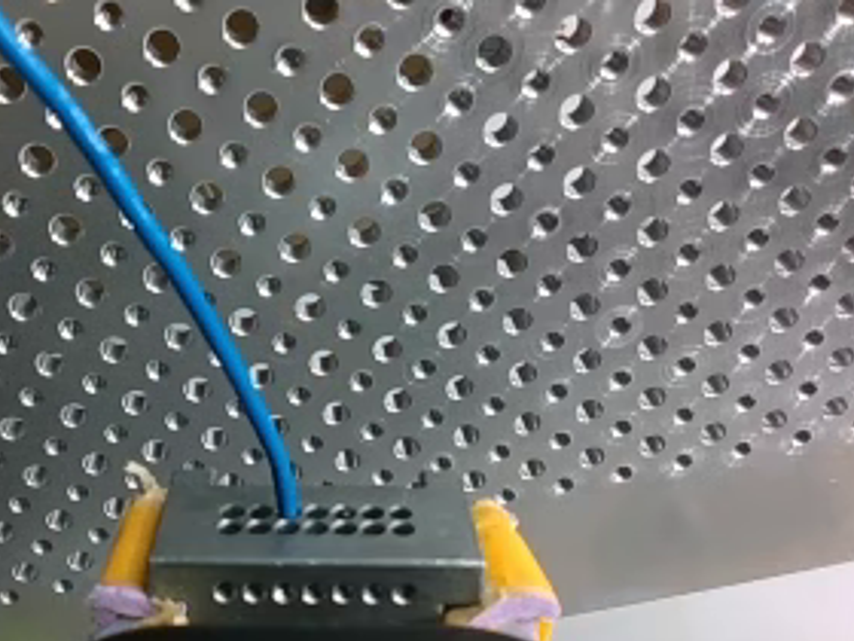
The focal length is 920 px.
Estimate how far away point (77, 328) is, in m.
0.275
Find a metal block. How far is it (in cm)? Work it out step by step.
Location: (376, 560)
Edges: (157, 551), (480, 558)
Apparent size = sqrt((480 - 157)^2 + (558 - 551)^2) = 323 px
Real size ≈ 4.0 cm
Depth = focal length * real size / apparent size = 920 * 4.0 / 323 = 11.4 cm
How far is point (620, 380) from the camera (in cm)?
29.7
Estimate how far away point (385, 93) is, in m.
0.237
